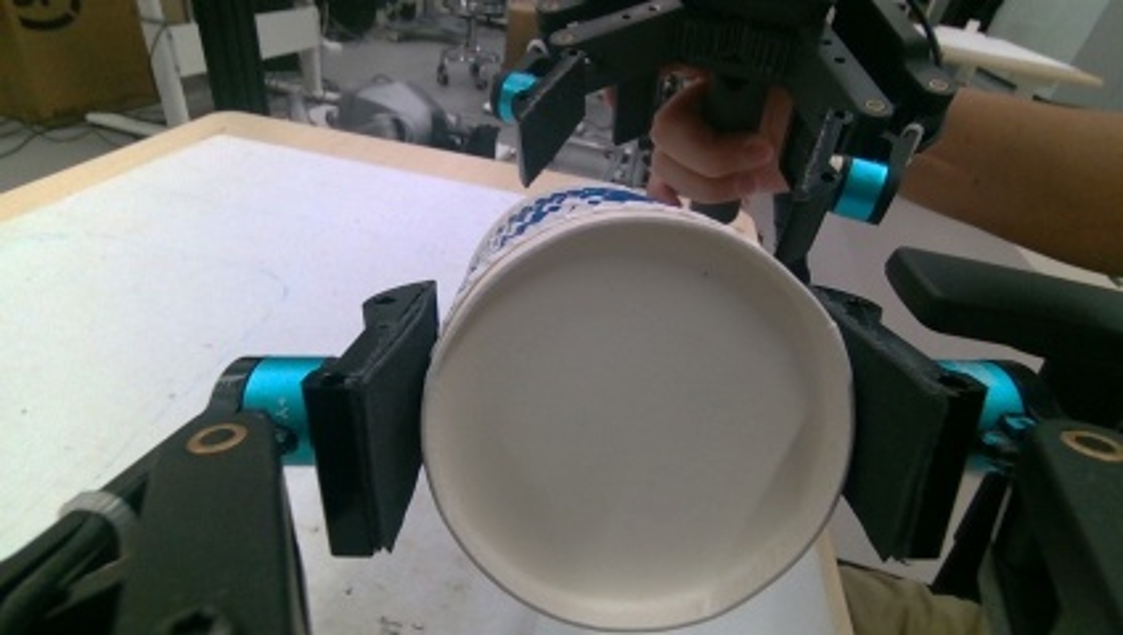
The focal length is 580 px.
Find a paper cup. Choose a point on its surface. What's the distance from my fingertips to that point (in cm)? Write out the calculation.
Where the fingertips would meet: at (615, 348), depth ≈ 11.2 cm
Paper cup: at (636, 416), depth ≈ 8.1 cm
Forward = object depth − fingertip depth = 8.1 − 11.2 = -3.1 cm
Right of the fingertips ≈ 0.0 cm
Down from the fingertips ≈ 0.8 cm
Distance = √(forward² + right² + down²) = √((-3.1)² + 0.0² + 0.8²) = 3.2 cm
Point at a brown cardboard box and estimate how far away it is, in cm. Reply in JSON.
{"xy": [75, 70], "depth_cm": 190.3}
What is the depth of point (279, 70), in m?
2.601
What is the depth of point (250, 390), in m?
0.080
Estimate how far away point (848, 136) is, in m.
0.162
